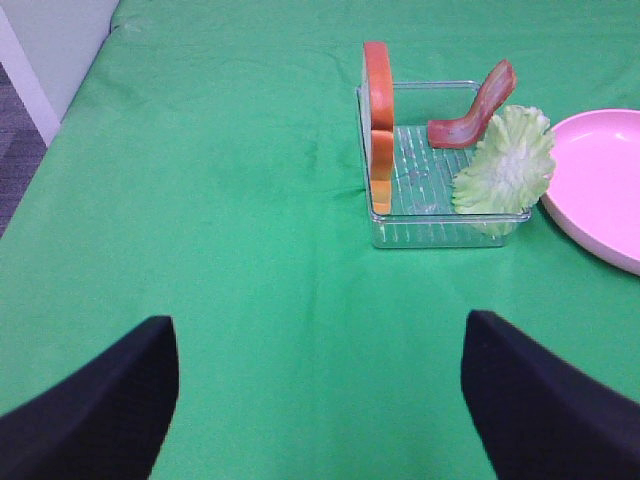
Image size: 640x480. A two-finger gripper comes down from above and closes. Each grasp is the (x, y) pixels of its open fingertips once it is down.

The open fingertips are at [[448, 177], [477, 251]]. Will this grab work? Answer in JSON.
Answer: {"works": true}

